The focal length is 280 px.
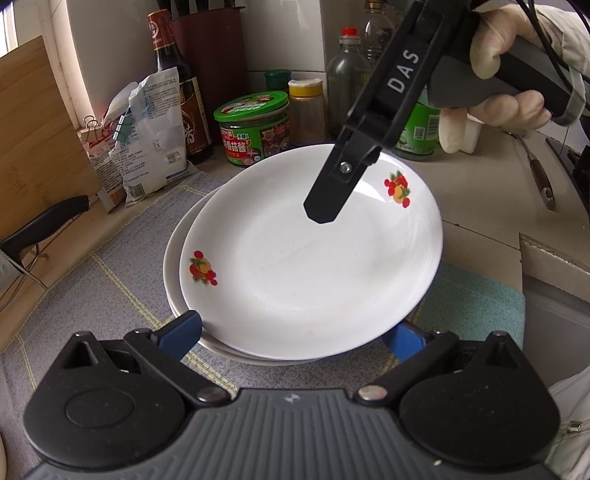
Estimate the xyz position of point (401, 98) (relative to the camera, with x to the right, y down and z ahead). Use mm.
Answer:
(37, -51, 79)

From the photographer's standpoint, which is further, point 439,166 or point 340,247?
point 439,166

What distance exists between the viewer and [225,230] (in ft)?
0.683

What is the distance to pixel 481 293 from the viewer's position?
0.614 feet

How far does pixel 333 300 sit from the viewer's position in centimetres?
16.5

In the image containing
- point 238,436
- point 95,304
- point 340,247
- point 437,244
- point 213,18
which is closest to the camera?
point 238,436

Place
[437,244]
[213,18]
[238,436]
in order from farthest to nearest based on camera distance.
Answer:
[213,18]
[437,244]
[238,436]

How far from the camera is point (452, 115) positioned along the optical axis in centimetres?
13.3

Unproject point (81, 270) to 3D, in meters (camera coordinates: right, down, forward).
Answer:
(-0.243, 0.027, 0.250)

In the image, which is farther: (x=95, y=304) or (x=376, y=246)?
(x=95, y=304)

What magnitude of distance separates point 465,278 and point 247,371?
18.7 cm

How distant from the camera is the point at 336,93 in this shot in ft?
1.133

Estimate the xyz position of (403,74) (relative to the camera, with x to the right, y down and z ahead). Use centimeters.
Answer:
(3.9, -6.0, 7.7)

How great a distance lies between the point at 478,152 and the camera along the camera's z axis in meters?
0.367

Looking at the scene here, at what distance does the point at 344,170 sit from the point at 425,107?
0.261 meters

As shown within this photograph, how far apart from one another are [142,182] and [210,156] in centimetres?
11.8

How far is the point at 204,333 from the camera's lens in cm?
14.2

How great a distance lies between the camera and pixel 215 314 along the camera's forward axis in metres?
0.158

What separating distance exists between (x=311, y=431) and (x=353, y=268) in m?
0.136

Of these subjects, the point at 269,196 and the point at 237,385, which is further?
the point at 269,196

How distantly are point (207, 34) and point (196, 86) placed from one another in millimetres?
90

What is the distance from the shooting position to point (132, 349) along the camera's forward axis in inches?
3.12

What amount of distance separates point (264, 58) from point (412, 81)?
40.9 cm
